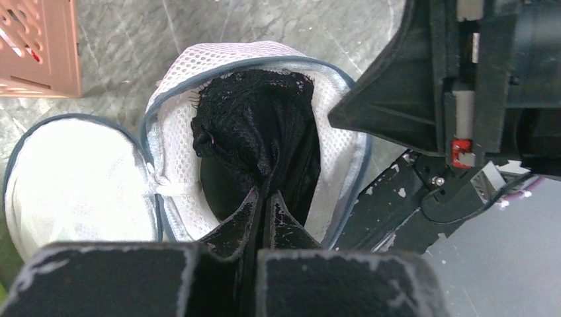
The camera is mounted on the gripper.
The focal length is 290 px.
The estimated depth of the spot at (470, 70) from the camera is 11.8 cm.
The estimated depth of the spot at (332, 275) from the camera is 3.2 cm.
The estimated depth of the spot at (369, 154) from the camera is 20.6 cm.
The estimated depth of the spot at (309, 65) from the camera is 17.8 cm.
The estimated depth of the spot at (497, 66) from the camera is 10.2 cm.
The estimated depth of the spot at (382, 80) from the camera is 15.6 cm.
